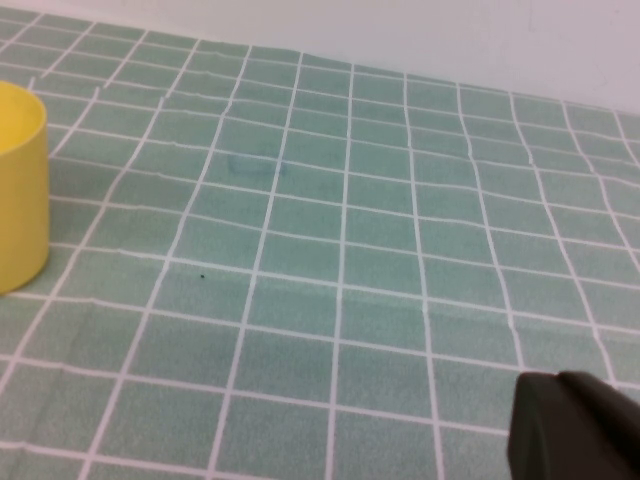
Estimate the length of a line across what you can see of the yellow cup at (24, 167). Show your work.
Physical size ≈ 9.5 cm
Endpoints: (24, 284), (25, 89)
Size in the image = √((25 - 24)² + (284 - 89)²) = 195 px
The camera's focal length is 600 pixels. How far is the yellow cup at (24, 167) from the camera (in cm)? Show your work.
Depth = focal length × physical size / size in the image = 600 × 9.5 / 195 = 29.2 cm
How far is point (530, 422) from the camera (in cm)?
10.2
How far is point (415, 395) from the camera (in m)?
0.29
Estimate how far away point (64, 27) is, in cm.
54.6
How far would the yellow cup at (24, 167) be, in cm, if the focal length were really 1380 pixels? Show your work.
Depth = focal length × physical size / size in the image = 1380 × 9.5 / 195 = 67.2 cm
